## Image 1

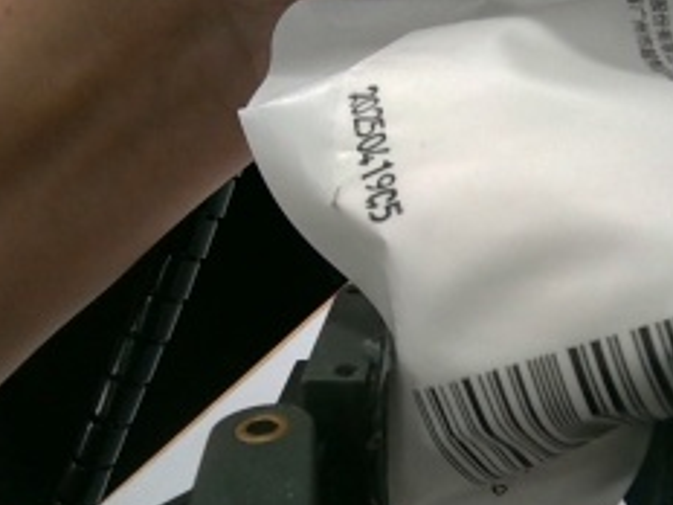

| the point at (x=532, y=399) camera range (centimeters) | 7 |
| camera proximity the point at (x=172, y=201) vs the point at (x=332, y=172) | point at (x=332, y=172) |
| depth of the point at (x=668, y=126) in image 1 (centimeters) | 7 |
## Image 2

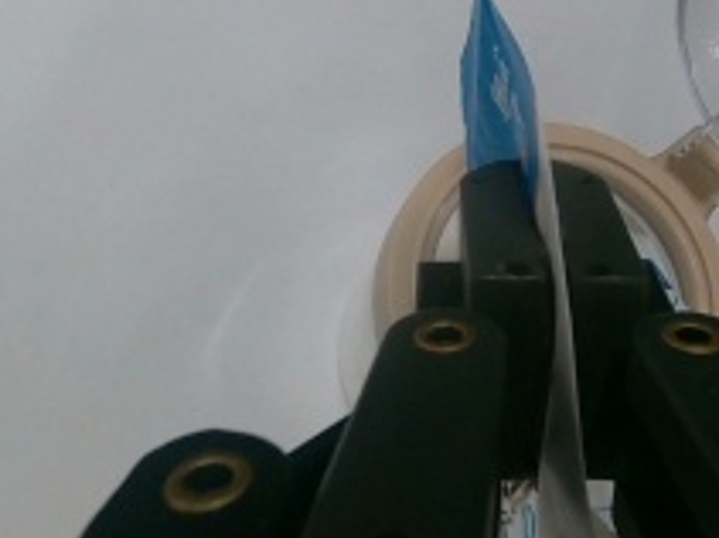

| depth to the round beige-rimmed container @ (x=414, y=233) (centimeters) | 15 |
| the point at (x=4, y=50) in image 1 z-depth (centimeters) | 16 |
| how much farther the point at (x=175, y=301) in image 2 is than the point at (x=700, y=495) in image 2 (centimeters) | 18 |
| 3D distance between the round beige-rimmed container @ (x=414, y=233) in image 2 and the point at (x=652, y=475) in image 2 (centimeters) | 9 |
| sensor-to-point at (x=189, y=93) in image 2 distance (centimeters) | 25 |
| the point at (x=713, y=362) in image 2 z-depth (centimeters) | 7 |
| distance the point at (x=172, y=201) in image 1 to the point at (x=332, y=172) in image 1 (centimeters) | 10 |
